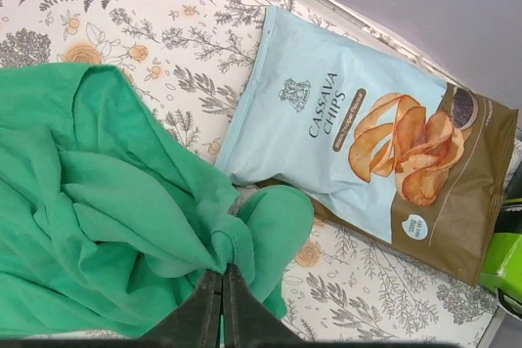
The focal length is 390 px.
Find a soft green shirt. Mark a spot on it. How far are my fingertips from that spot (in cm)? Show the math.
Where the fingertips would meet: pixel (223, 272), depth ~ 14.9 cm
Soft green shirt: pixel (65, 214), depth ~ 29.0 cm
Ahead = object depth - fingertip depth = 29.0 - 14.9 = 14.1 cm
Right of the fingertips ~ -12.1 cm
Down from the fingertips ~ -2.6 cm
Total distance = sqrt(ahead**2 + right**2 + down**2) = sqrt(14.1**2 + (-12.1)**2 + (-2.6)**2) = 18.8 cm
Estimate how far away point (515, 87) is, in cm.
39.2
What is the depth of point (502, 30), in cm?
34.6
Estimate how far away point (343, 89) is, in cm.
35.8
